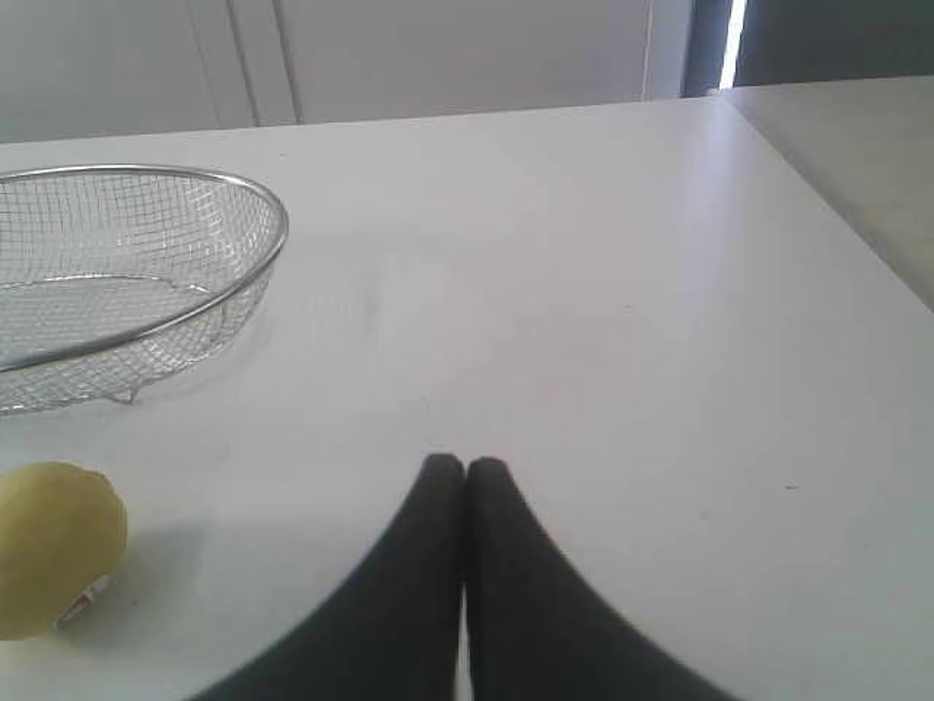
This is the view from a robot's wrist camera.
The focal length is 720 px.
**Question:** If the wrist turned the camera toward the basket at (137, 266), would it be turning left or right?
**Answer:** left

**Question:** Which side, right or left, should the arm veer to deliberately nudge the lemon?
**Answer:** left

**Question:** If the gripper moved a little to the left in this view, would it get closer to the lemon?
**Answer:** yes

